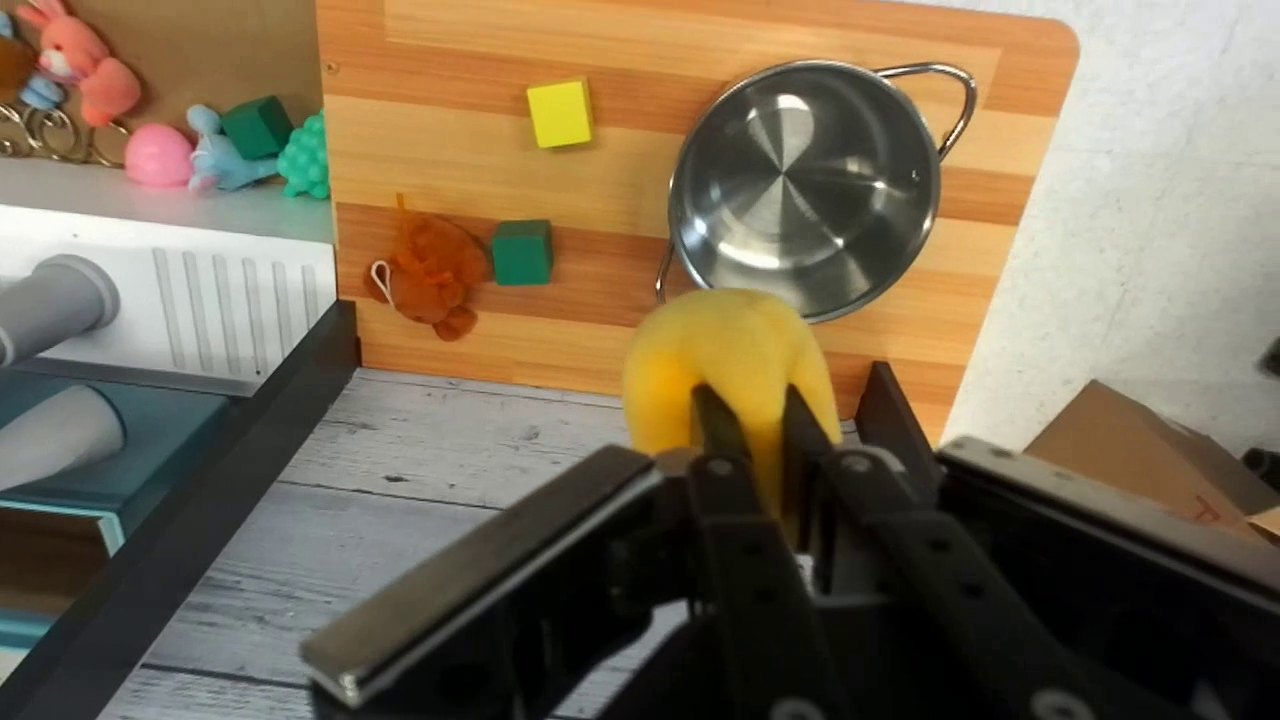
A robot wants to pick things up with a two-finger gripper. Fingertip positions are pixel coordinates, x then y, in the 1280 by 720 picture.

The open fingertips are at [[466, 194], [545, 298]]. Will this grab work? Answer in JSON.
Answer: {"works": true}

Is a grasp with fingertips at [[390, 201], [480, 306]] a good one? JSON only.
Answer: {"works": true}

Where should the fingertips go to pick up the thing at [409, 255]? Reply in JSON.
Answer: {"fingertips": [[398, 199], [495, 298]]}

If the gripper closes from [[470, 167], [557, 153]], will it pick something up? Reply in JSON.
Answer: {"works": false, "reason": "finger_hits_object"}

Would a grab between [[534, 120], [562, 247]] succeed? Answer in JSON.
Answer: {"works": false, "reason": "finger_hits_object"}

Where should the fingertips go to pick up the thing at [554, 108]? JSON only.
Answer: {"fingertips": [[520, 111], [612, 100]]}

